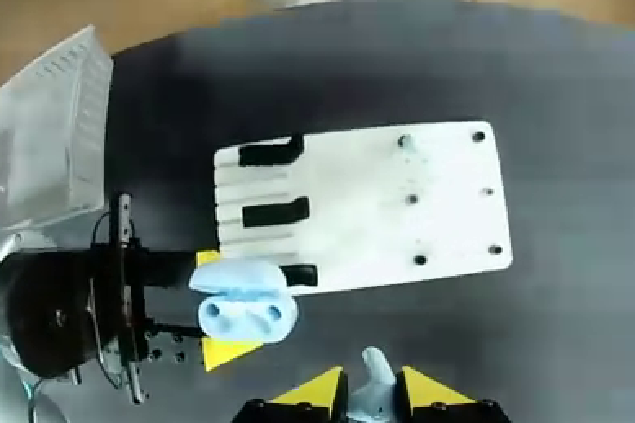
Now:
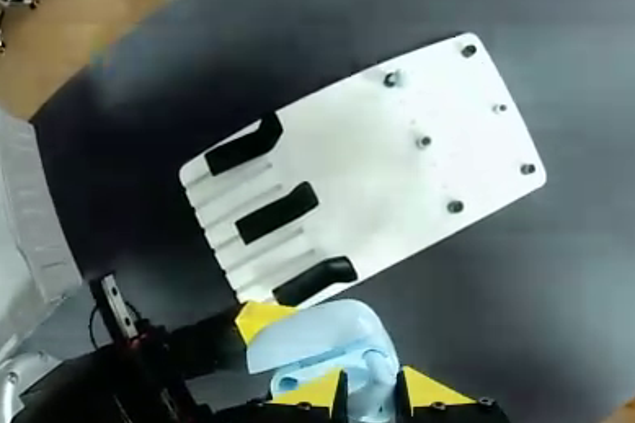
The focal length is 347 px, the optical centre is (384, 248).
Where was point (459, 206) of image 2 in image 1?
[423, 261]
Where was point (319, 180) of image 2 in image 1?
[316, 200]
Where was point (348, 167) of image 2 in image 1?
[345, 198]
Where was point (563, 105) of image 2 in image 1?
[552, 206]
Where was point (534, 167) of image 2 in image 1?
[502, 250]
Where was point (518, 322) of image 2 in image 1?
[445, 381]
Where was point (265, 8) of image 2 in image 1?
[330, 47]
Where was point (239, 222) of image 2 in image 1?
[244, 209]
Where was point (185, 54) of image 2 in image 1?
[256, 60]
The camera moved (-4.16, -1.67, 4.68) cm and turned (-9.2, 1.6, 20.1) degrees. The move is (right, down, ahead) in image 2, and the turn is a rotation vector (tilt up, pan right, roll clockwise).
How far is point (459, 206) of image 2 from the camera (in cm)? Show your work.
Same point in image 1: (423, 261)
Lens distortion: small
With the camera's turn undone = (423, 261) rotated by (9.2, -1.6, -20.1) degrees = (406, 194)
Parallax in x = 406 - 459 = -53 px
Pixels from centre = 406 - 384 = 22 px
Depth = (focal length * move right - pixels from centre * move ahead) / parallax = (347 * (-4.16) - 22 * 4.68) / (-53) = (-1443.52 - 102.96) / (-53) = -1546.48 / (-53) = 29.2 cm
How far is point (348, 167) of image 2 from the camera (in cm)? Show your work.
Same point in image 1: (345, 198)
Lens distortion: small
With the camera's turn undone = (345, 198) rotated by (9.2, -1.6, -20.1) degrees = (309, 159)
Parallax in x = 309 - 348 = -39 px
Pixels from centre = 309 - 384 = -75 px
Depth = (focal length * move right - pixels from centre * move ahead) / parallax = (347 * (-4.16) - (-75) * 4.68) / (-39) = (-1443.52 - (-351)) / (-39) = -1092.52 / (-39) = 28.0 cm
